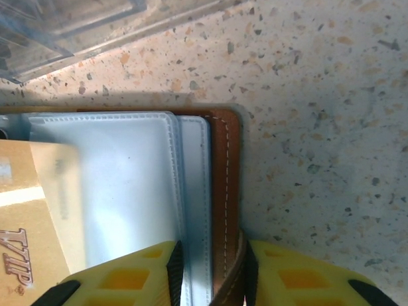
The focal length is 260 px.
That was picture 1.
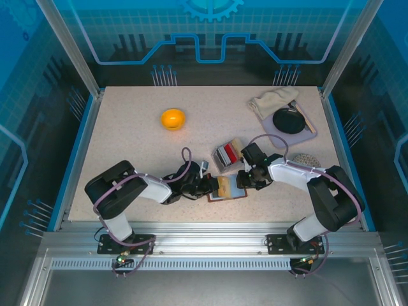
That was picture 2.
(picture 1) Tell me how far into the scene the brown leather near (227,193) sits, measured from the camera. 8.6 centimetres
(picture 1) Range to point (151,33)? 8.3 centimetres
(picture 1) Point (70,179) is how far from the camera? 9.5 centimetres
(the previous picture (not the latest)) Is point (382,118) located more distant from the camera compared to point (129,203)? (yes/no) no
